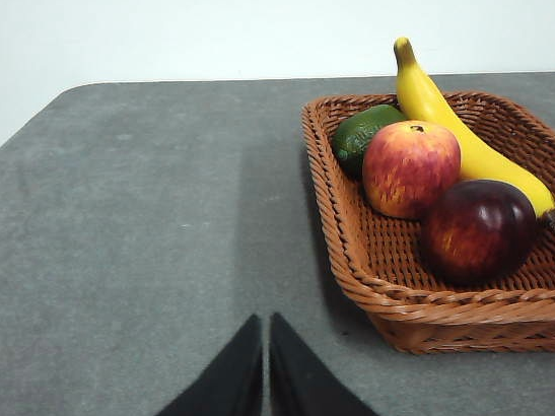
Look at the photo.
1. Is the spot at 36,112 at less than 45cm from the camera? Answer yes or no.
no
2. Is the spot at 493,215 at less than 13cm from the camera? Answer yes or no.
no
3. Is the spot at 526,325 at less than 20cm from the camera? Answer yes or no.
no
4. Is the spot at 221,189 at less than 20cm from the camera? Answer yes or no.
no
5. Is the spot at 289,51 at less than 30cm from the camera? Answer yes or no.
no
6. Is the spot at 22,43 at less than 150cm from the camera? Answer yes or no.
yes
